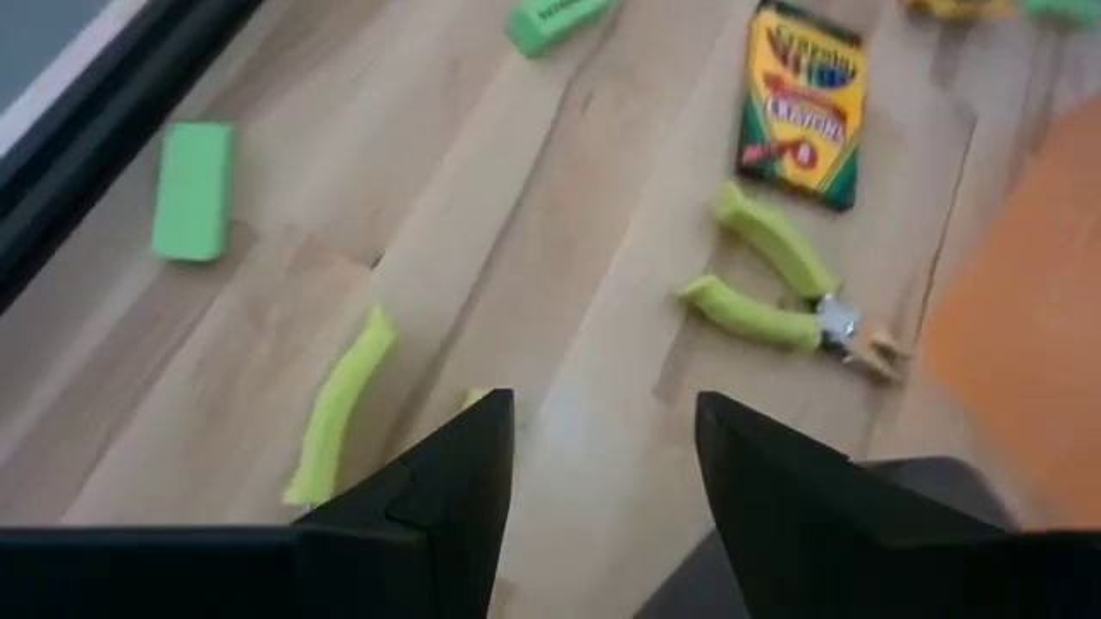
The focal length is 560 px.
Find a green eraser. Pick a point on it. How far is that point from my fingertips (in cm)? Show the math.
Where the fingertips would meet: pixel (607, 412), depth ≈ 11.0 cm
Green eraser: pixel (196, 160), depth ≈ 20.5 cm
Ahead = object depth - fingertip depth = 20.5 - 11.0 = 9.5 cm
Right of the fingertips ≈ -14.3 cm
Down from the fingertips ≈ -7.6 cm
Distance = sqrt(ahead^2 + right^2 + down^2) = sqrt(9.5^2 + (-14.3)^2 + (-7.6)^2) = 18.8 cm
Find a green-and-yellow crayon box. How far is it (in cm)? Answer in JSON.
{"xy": [804, 62], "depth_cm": 29.9}
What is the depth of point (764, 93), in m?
0.288
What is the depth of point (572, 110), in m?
0.265
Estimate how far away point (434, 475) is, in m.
0.070
